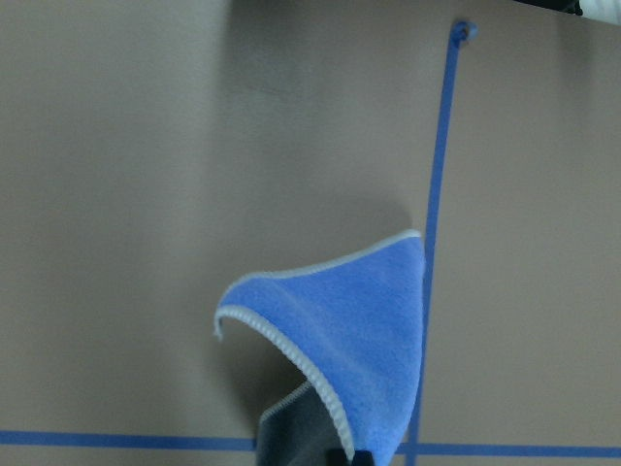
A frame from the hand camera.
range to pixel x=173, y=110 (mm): 349
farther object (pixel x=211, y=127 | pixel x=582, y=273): pixel x=582, y=273
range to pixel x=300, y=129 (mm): 365
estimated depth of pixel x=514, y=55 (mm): 399
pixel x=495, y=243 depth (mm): 393
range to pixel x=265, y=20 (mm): 361
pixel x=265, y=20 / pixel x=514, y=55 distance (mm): 221
